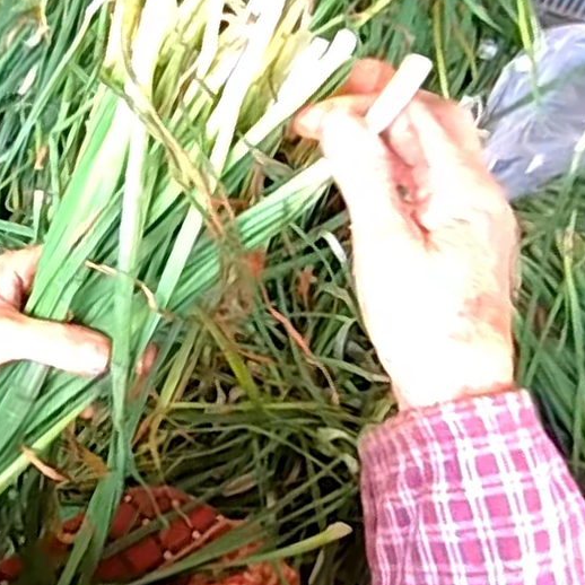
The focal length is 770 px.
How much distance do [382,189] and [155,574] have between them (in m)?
0.354

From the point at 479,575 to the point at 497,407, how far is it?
54mm

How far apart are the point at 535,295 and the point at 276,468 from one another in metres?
0.307

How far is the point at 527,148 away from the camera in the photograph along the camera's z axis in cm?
83.5

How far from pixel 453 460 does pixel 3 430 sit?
22.4 centimetres

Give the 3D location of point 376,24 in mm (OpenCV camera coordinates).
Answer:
(64, -221, 647)

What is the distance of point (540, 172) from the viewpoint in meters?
0.857

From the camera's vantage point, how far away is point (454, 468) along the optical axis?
0.888ft

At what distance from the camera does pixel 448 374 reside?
276 mm

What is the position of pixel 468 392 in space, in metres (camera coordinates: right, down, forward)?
(0.056, 0.033, 0.276)

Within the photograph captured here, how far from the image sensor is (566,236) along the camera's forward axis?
81.4cm

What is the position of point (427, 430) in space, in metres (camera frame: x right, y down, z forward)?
(0.043, 0.047, 0.276)

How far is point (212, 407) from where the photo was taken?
68.5cm

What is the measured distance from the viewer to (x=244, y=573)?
0.544 meters

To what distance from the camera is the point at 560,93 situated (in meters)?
0.845

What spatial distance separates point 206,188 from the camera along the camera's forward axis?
313 mm
